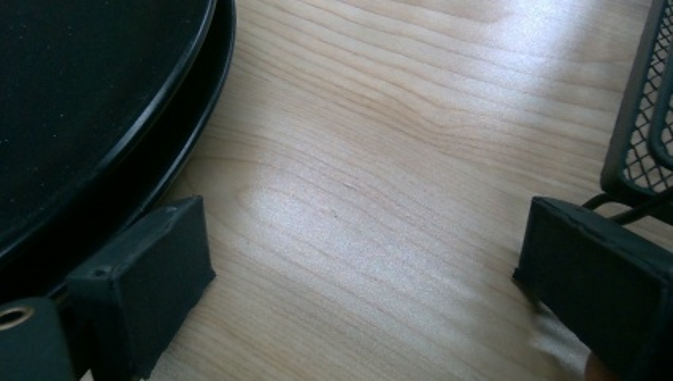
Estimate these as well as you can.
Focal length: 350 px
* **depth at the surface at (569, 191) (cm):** 11
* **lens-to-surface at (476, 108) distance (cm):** 12
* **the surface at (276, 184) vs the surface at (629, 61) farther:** surface at (629, 61)
